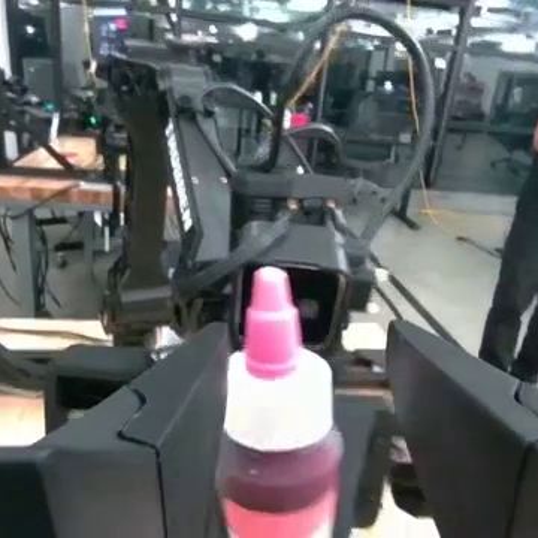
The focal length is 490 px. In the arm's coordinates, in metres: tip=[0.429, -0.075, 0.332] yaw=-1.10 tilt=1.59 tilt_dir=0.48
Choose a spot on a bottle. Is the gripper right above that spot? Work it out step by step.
Bottle: at (280, 450)
Spot straight below the gripper: (311, 420)
Offset right in the image ≈ -0.008 m
Offset up in the image ≈ -0.004 m
Image right, in the arm's axes = (cos(yaw), sin(yaw)) = (cos(-1.10), sin(-1.10)) = (0.454, -0.891)
Image up, in the arm's axes = (-sin(yaw), cos(yaw)) = (0.891, 0.454)
Move = offset right × image right + offset up × image up = -0.008 × (0.454, -0.891) + (-0.004) × (0.891, 0.454) = (-0.007, 0.005) m
New position = tip + move = (0.429, -0.075) + (-0.007, 0.005) = (0.422, -0.070) m
Length of the move = √((-0.007)² + 0.005²) = 0.009 m
Lined up (within 0.02 m)? 0.009 < 0.02, so yes
